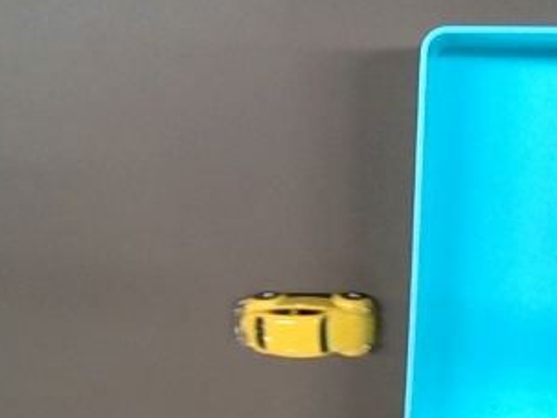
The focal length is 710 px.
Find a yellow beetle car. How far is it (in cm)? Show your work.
Location: (282, 325)
Opposite edges: (236, 324), (375, 324)
Apparent size = 375 - 236 = 139 px
True size ≈ 11.0 cm
Distance = focal length × true size / apparent size = 710 × 11.0 / 139 = 56.2 cm
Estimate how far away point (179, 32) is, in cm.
53.7
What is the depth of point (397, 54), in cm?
51.7
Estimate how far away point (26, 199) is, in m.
0.59
